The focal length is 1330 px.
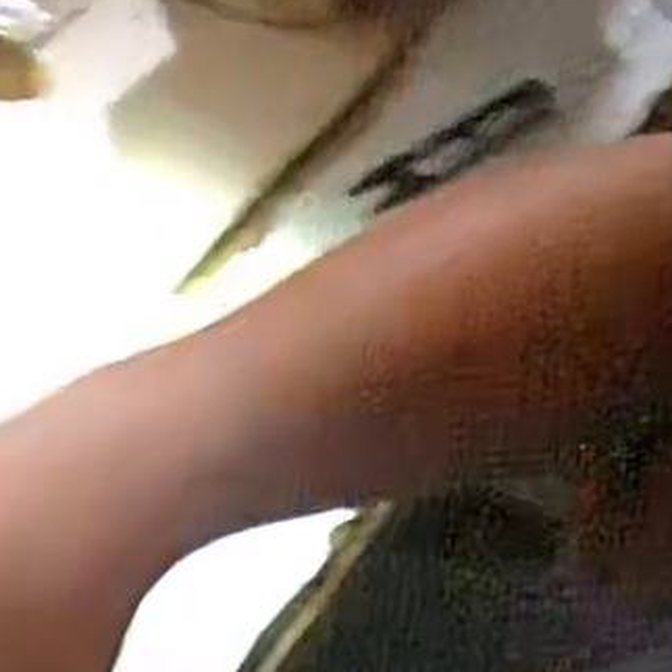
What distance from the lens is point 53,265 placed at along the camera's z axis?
1.907 feet

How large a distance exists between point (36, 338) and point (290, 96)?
15.7 cm

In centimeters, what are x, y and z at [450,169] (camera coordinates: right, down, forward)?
(4.9, -7.1, 56.1)

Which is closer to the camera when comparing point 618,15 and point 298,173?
point 298,173

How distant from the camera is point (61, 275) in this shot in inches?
22.98

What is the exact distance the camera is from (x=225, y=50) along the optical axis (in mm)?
611

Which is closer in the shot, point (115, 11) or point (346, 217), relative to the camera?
point (346, 217)

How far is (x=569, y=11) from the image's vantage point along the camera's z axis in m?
0.616

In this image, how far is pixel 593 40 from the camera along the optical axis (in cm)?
61.1

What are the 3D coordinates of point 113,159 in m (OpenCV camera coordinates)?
(-0.098, -0.078, 0.585)

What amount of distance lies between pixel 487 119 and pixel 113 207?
0.552ft

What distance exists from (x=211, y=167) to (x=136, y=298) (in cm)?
6.8

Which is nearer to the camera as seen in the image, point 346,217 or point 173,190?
point 346,217

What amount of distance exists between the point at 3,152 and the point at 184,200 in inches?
3.17

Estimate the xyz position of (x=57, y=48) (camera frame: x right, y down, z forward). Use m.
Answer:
(-0.127, -0.131, 0.606)

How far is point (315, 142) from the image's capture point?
57.8 centimetres

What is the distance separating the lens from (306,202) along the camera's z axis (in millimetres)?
547

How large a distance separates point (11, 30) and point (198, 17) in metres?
0.094

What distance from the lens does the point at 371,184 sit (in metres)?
0.548

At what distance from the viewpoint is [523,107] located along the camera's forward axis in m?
0.572

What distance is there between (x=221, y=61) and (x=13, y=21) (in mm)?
114
